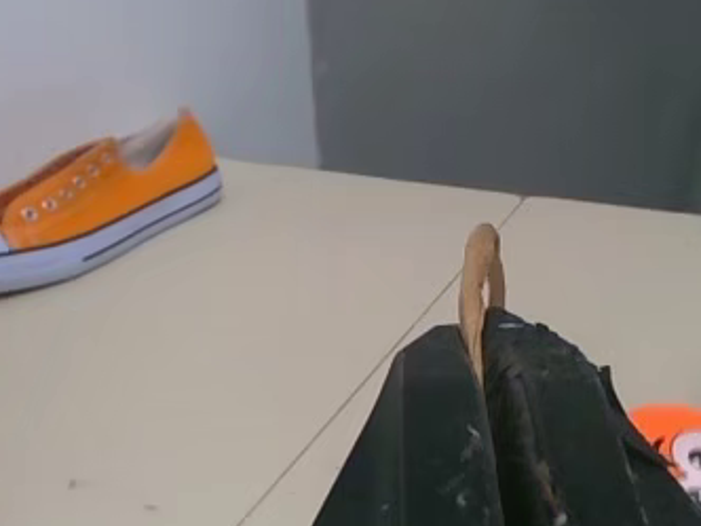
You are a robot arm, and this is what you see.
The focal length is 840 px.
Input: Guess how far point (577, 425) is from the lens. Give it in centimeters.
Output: About 6.8 centimeters.
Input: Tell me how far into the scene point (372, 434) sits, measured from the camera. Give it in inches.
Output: About 2.9 inches.
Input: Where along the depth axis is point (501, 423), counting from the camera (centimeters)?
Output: About 7.2 centimeters.
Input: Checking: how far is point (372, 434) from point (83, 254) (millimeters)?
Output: About 605 millimeters.
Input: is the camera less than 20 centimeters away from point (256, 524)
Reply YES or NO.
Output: NO.
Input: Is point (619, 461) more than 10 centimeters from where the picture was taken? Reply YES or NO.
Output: NO.
